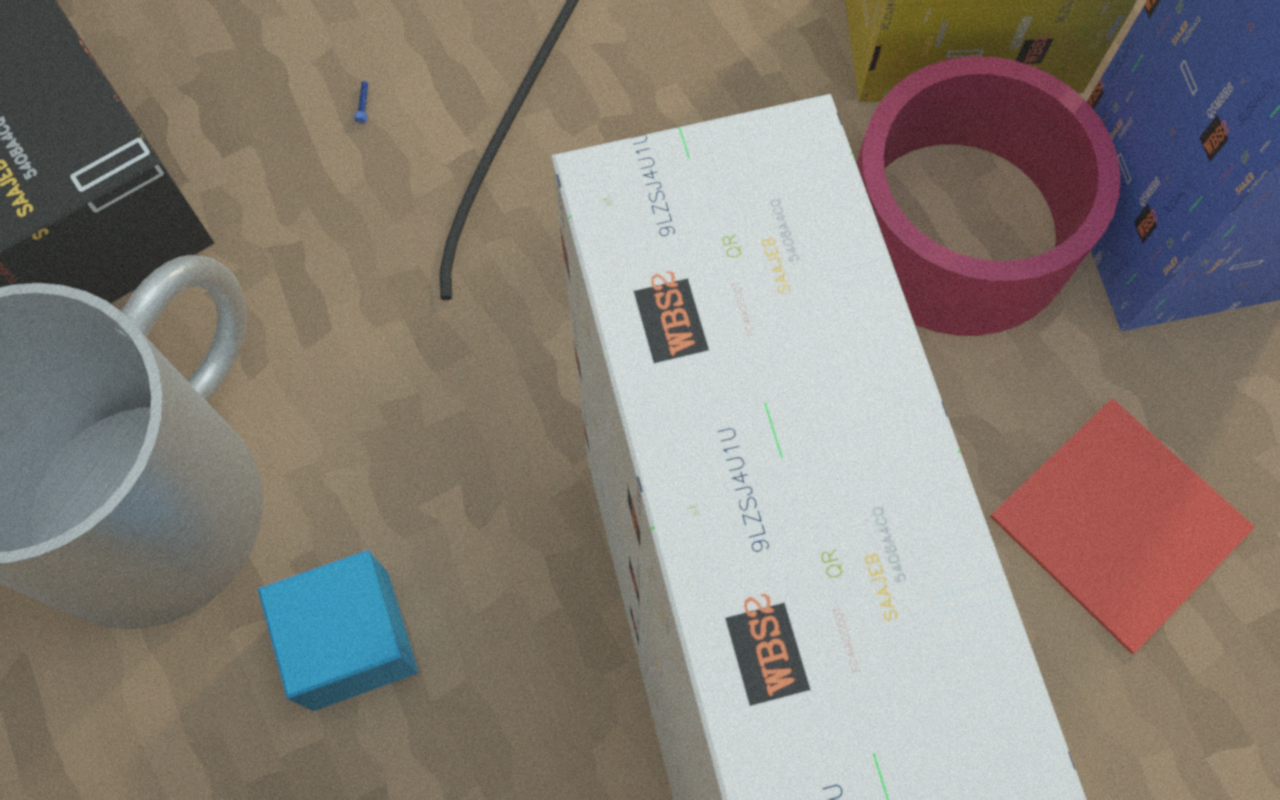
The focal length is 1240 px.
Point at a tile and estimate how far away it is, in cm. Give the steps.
Position in the image: (1122, 525)
Opposite edges: (1053, 455), (1193, 590)
Size in the image = sqrt((1193 - 1053)^2 + (590 - 455)^2) = 194 px
Actual size ≈ 6.6 cm
Distance = focal length * actual size / size in the image = 1240 * 6.6 / 194 = 42.2 cm
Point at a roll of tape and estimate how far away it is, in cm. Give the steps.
Position in the image: (1018, 134)
Opposite edges: (950, 59), (1041, 310)
Size in the image = sqrt((1041 - 950)^2 + (310 - 59)^2) = 267 px
Actual size ≈ 9.8 cm
Distance = focal length * actual size / size in the image = 1240 * 9.8 / 267 = 45.5 cm
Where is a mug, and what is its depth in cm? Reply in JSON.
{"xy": [97, 439], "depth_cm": 45.0}
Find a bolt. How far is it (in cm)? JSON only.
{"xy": [361, 113], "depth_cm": 49.7}
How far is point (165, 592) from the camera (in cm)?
40.4
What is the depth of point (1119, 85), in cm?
43.5
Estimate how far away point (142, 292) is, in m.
0.377
